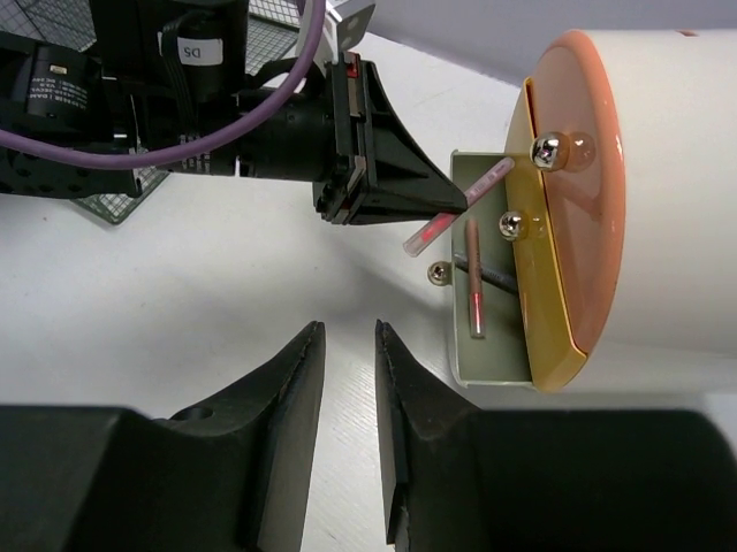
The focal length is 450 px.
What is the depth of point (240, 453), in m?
0.059
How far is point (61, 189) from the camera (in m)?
0.249
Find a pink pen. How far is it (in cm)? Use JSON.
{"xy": [428, 232], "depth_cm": 31.6}
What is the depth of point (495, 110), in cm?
56.6
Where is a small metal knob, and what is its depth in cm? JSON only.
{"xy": [551, 146], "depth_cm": 25.5}
